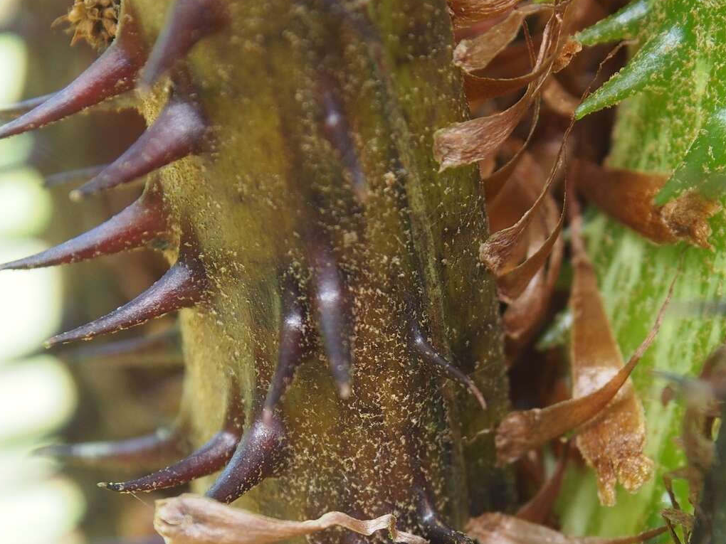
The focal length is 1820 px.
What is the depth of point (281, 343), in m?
0.12
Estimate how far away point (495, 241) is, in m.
0.13
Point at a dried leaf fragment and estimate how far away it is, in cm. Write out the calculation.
Position in the image: (600, 372)
Endpoints: (574, 212), (614, 500)
Span in pixels = √((614 − 574)² + (500 − 212)²) = 291 px
True span ≈ 2.2 cm
Depth = focal length × true span ÷ span in pixels = 1820 × 2.2 ÷ 291 = 13.8 cm
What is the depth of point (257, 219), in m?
0.12
